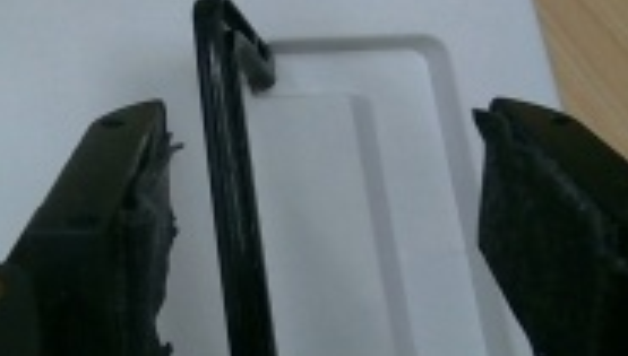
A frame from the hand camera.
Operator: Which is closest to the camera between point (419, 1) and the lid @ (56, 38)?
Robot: The lid @ (56, 38) sits closer.
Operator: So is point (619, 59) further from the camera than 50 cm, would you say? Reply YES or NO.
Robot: NO.
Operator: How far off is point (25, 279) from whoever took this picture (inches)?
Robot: Estimated at 2.7 in.
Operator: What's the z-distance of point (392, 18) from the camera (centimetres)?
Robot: The depth is 20.2 cm.
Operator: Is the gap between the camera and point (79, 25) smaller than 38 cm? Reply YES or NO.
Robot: YES.
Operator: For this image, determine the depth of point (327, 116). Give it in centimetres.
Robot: Roughly 19.6 cm from the viewpoint.
